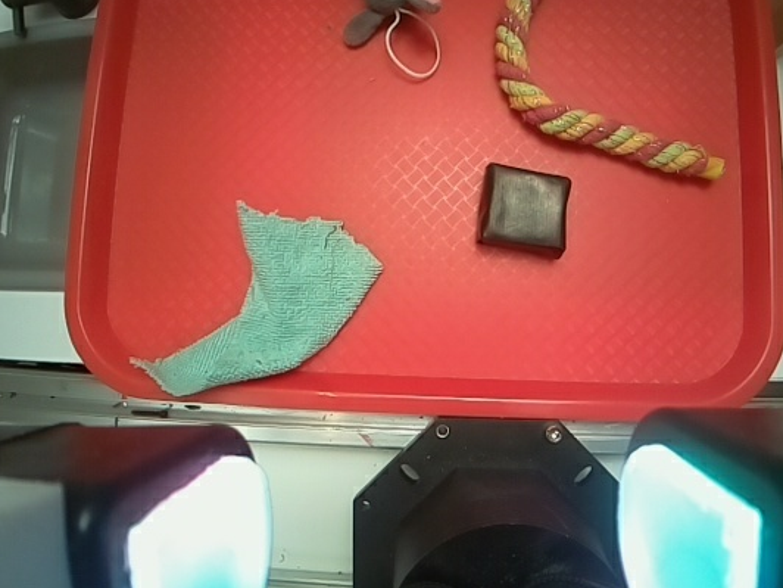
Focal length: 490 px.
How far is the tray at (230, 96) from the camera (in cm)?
28.9
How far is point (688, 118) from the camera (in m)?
0.283
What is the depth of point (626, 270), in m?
0.278
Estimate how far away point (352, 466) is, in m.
0.280
